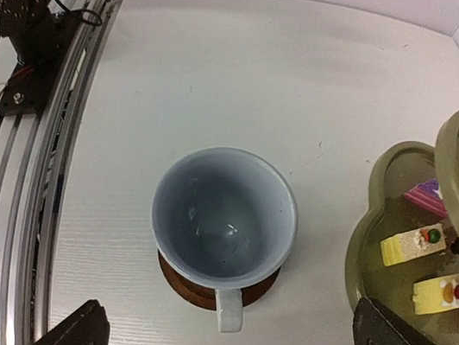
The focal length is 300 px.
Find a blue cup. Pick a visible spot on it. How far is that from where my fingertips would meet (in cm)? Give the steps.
Where the fingertips would meet: at (231, 320), depth ≈ 9.3 cm
Blue cup: at (224, 207), depth ≈ 23.0 cm
Ahead = object depth − fingertip depth = 23.0 − 9.3 = 13.7 cm
Right of the fingertips ≈ -0.6 cm
Down from the fingertips ≈ -2.3 cm
Straight-line distance = √(ahead² + right² + down²) = √(13.7² + (-0.6)² + (-2.3)²) = 13.9 cm
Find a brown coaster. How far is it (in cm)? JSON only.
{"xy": [199, 296], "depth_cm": 23.1}
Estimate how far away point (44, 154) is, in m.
0.275
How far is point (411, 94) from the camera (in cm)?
39.1
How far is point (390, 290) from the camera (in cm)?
24.9
